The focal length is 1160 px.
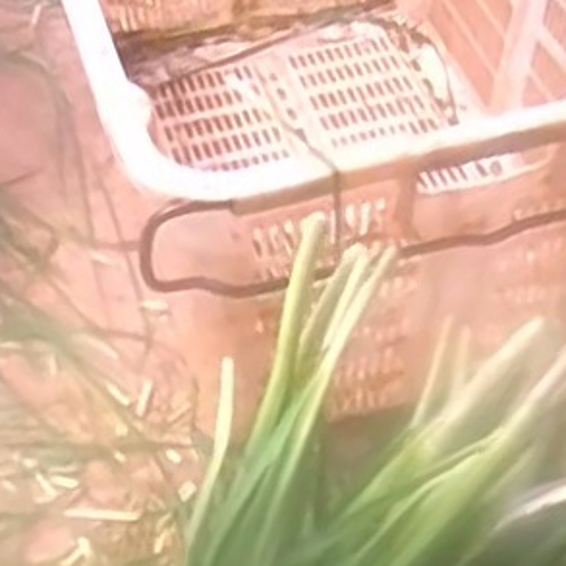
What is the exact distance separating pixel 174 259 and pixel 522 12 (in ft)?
1.880

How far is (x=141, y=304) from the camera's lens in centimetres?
118.2

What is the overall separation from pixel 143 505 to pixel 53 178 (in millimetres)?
464

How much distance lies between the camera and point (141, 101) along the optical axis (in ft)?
2.601

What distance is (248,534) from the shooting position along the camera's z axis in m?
0.458

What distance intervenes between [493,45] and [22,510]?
741 mm

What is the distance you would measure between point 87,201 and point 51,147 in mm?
83

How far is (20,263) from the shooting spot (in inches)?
48.37

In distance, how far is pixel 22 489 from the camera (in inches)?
40.29

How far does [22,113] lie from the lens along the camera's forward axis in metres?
1.353

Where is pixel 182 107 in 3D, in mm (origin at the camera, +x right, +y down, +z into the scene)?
(-116, -204, 1336)

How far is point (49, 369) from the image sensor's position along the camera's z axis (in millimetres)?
1133

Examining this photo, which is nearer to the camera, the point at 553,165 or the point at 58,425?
the point at 553,165

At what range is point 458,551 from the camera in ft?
1.389

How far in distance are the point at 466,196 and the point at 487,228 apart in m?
0.033

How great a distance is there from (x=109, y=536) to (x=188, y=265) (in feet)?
0.985

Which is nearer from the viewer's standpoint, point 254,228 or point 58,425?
point 254,228

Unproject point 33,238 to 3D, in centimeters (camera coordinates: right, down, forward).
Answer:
(-26.9, -4.8, 124.3)

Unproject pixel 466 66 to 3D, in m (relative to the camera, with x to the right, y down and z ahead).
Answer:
(0.219, -0.258, 1.385)

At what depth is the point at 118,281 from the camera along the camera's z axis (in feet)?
3.966
